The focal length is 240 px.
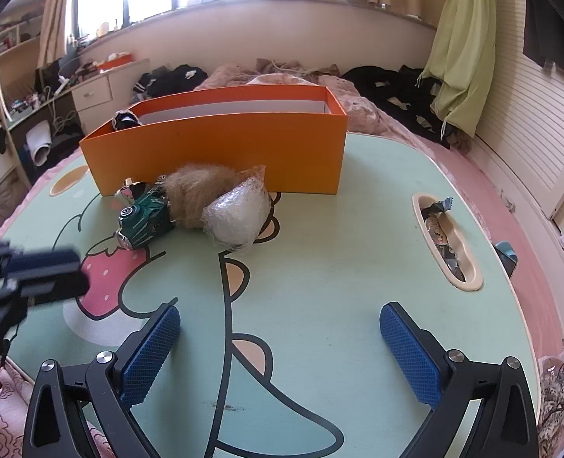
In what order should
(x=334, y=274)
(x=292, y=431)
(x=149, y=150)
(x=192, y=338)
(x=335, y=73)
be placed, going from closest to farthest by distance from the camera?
(x=292, y=431) < (x=192, y=338) < (x=334, y=274) < (x=149, y=150) < (x=335, y=73)

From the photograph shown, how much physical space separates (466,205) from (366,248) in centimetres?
14.2

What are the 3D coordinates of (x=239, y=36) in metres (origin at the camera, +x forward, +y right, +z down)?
(1.037, -0.243, -1.125)

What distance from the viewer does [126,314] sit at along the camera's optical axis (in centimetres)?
10.9

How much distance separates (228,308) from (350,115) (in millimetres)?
671

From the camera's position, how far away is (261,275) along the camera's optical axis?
0.436ft

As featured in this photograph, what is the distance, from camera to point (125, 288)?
122 millimetres

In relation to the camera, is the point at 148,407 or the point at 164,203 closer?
the point at 148,407

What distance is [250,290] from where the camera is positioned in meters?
0.12

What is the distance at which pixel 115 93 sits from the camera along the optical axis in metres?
0.97

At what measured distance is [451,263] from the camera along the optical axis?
0.14 meters

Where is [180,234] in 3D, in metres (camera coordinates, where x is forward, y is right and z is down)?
(0.157, -0.071, 0.004)

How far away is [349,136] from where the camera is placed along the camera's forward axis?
11.39 inches

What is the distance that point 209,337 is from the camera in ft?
0.34

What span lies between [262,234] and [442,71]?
1.11 meters

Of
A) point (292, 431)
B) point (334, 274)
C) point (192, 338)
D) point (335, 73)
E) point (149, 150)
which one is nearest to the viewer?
point (292, 431)

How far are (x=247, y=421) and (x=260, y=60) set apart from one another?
144.2 centimetres

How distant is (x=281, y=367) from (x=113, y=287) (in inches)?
4.52

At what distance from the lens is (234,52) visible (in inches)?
43.52

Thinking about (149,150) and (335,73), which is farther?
(335,73)

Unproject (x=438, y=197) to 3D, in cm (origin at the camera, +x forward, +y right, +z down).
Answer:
(19.4, 15.1, -3.2)

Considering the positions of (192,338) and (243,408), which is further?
(192,338)

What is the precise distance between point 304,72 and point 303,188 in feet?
3.91
